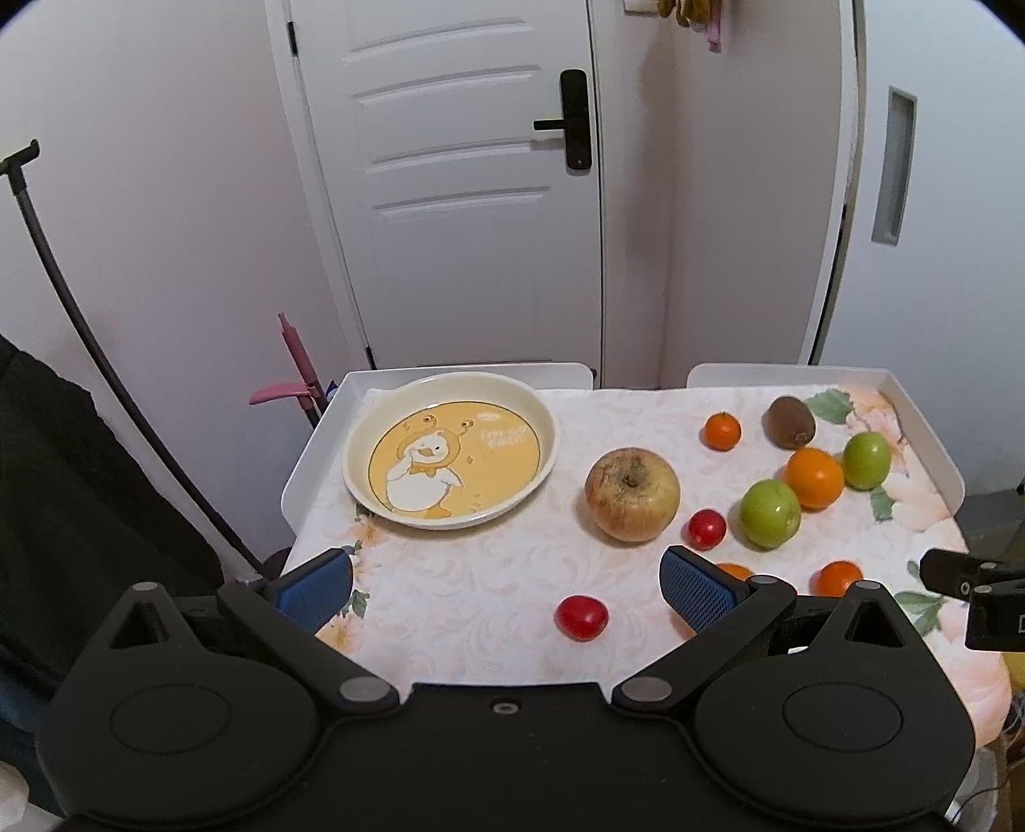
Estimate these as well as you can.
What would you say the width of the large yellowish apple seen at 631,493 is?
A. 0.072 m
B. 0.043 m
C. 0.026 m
A
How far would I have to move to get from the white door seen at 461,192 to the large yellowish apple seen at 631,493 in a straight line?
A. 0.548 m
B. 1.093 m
B
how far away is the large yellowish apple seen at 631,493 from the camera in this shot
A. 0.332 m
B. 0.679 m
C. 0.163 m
A
